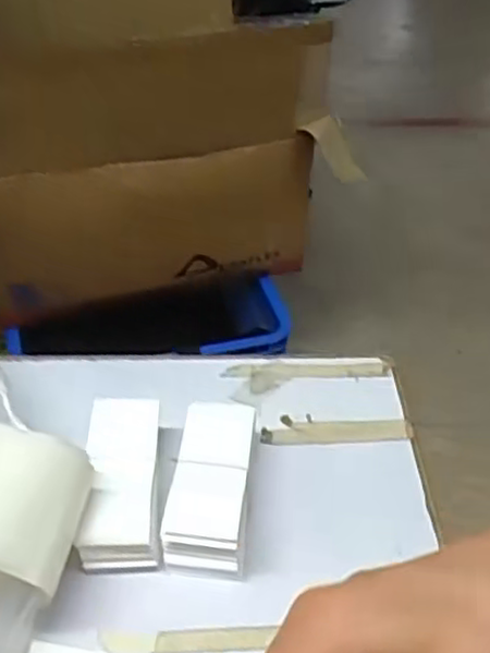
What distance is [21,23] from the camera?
1236 mm

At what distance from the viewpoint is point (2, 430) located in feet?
0.924

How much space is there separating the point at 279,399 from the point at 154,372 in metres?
0.070

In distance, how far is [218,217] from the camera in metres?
1.091

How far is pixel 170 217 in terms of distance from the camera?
106.2 cm

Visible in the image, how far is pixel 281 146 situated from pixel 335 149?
0.076 meters

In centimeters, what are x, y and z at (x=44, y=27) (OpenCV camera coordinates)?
(-33.0, -48.9, 124.3)

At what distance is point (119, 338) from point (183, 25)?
0.578 metres

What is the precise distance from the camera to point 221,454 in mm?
332

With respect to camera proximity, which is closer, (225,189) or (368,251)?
(225,189)

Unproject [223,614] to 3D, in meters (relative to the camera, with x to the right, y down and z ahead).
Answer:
(-0.009, 0.117, 0.302)

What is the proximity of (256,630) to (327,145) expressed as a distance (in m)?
0.847

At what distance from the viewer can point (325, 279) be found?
72.25 inches

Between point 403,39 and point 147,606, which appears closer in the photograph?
point 147,606

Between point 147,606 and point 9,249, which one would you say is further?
point 9,249

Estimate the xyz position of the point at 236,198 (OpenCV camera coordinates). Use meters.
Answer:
(-0.012, -0.183, 1.082)

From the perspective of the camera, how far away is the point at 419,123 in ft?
7.014

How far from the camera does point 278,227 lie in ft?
3.746

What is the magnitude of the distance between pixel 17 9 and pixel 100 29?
0.472ft

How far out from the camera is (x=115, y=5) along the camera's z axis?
125.6 centimetres

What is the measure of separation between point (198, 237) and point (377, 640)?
928mm

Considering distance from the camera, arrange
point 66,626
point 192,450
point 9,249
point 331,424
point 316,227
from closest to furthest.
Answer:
point 66,626 < point 192,450 < point 331,424 < point 9,249 < point 316,227

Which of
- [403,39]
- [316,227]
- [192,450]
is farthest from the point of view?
[403,39]
